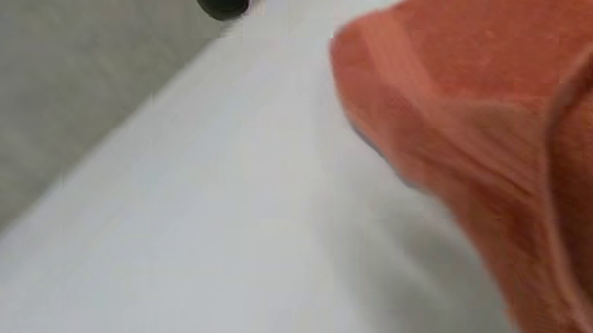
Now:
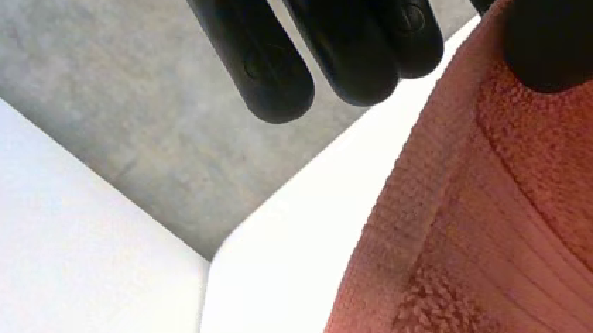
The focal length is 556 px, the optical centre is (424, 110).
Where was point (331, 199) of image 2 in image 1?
[94, 192]
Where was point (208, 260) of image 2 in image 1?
out of view
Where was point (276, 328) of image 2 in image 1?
[20, 319]
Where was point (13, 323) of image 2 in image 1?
out of view
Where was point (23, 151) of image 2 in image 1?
out of view
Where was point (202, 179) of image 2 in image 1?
out of view
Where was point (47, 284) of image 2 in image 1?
out of view
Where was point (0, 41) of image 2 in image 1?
out of view
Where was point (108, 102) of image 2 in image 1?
out of view
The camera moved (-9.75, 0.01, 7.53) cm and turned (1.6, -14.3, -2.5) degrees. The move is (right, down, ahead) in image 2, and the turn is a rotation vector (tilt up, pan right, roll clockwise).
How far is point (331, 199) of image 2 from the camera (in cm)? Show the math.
In image 1: (94, 192)
Lens distortion: small
Corrected for the turn = (94, 192) rotated by (-1.6, 14.3, 2.5) degrees = (256, 188)
Disparity in x = 256 - 331 = -75 px
Pixels from centre = 256 - 424 = -168 px
Depth = (focal length * move right - pixels from centre * move ahead) / disparity = (556 * (-9.75) - (-168) * 7.53) / (-75) = (-5421 - (-1265.04)) / (-75) = -4155.96 / (-75) = 55.4 cm
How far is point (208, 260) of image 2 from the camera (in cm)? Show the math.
In image 1: out of view, so can't triangulate
Estimated depth ~ 66.7 cm
